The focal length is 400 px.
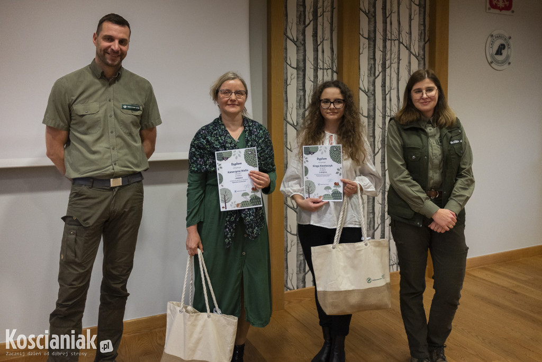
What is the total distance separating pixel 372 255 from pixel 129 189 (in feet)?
4.11

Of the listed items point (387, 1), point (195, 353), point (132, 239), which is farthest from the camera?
point (387, 1)

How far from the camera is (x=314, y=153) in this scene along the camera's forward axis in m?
2.05

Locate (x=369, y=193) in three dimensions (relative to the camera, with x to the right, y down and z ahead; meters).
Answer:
(0.51, 0.06, 2.08)

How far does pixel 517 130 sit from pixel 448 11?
149 centimetres

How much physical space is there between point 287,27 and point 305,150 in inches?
52.3

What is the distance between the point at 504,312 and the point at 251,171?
7.61ft

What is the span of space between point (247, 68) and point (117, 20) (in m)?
1.07

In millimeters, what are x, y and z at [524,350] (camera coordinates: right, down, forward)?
(1520, 1016, 2428)

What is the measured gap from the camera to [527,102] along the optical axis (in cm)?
413

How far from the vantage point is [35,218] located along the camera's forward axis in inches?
95.5

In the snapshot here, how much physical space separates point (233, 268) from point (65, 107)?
1.12 meters

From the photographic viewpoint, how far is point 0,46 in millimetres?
2209

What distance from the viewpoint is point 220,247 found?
1976 millimetres

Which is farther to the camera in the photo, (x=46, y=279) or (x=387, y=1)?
(x=387, y=1)

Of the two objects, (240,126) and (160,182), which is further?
(160,182)

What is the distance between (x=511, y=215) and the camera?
4152mm

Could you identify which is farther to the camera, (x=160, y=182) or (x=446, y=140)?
(x=160, y=182)

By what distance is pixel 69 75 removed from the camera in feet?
6.38

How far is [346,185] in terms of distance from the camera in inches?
80.4

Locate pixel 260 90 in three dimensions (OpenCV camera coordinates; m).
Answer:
(-0.08, -0.66, 2.97)

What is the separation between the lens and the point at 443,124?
211 cm

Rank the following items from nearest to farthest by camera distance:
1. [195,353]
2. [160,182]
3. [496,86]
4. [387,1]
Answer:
1. [195,353]
2. [160,182]
3. [387,1]
4. [496,86]
